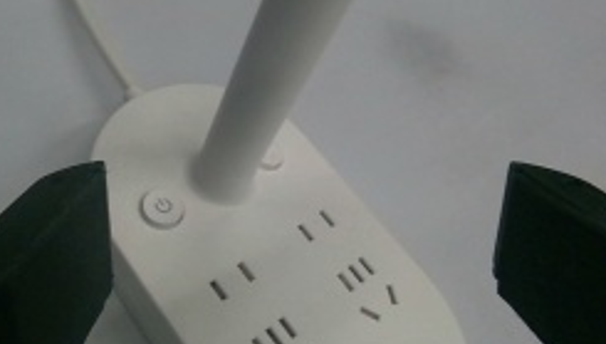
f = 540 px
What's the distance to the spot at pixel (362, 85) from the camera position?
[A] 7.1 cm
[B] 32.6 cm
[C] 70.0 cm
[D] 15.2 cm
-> B
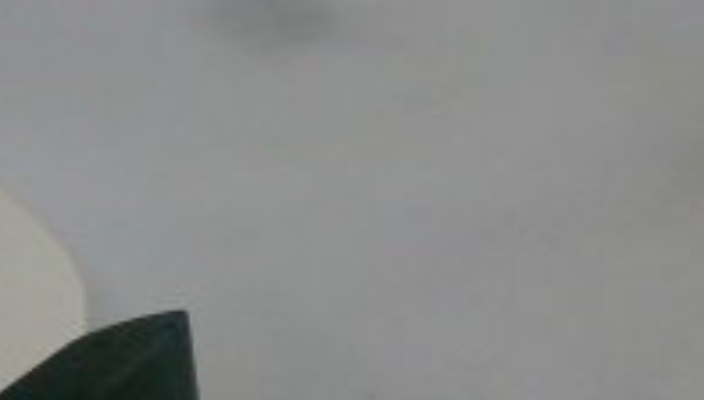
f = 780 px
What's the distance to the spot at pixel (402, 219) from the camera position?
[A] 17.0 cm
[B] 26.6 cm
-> B
